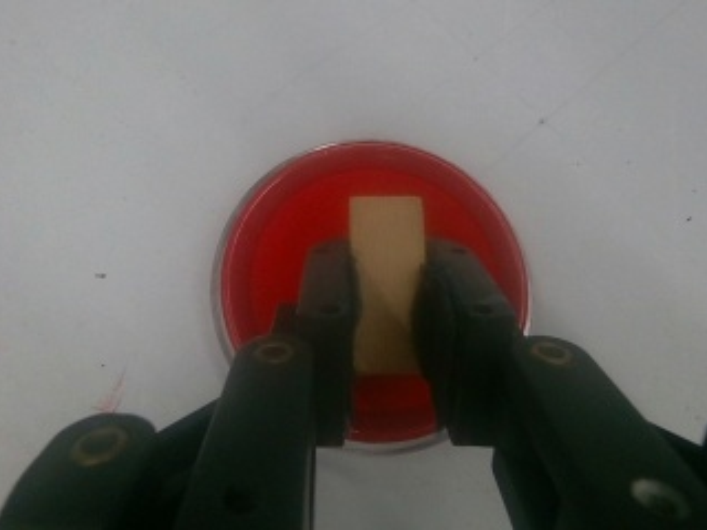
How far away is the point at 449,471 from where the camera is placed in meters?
0.121

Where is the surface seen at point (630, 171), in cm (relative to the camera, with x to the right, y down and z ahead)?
(8.6, -2.9, 15.0)

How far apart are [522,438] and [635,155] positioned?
0.121m

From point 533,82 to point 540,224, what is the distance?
0.161ft

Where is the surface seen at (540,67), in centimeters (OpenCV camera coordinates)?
(6.1, -6.5, 15.8)

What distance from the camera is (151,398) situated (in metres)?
0.119

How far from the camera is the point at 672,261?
143 millimetres

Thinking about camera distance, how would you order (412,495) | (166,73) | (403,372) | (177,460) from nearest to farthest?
(177,460), (403,372), (412,495), (166,73)

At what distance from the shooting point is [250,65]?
14.8 centimetres

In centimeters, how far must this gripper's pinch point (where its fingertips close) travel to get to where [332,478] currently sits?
4.6

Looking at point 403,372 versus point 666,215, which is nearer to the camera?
point 403,372

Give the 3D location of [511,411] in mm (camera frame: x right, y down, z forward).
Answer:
(23, 22, 71)

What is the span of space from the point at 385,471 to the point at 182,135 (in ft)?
0.355

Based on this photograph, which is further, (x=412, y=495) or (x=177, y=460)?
(x=412, y=495)

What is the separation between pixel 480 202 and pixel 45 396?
0.120m

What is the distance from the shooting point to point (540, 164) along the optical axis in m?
0.148

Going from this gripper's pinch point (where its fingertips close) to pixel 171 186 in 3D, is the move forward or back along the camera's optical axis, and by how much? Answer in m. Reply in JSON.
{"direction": "forward", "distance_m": 0.022}

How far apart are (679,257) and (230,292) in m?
0.130

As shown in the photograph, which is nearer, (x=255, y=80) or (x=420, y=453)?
(x=420, y=453)

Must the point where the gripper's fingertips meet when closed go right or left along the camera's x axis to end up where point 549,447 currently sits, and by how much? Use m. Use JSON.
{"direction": "right", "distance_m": 0.017}

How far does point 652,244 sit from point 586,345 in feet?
0.129

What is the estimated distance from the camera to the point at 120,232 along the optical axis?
0.130m

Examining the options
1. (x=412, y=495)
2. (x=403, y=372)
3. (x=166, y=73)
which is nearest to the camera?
(x=403, y=372)

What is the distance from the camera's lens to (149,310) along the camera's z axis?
0.125 metres

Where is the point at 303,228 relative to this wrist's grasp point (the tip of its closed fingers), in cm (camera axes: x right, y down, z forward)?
(-2.0, -1.8, 1.0)

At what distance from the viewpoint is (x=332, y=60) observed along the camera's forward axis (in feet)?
0.495

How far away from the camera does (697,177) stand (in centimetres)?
15.2
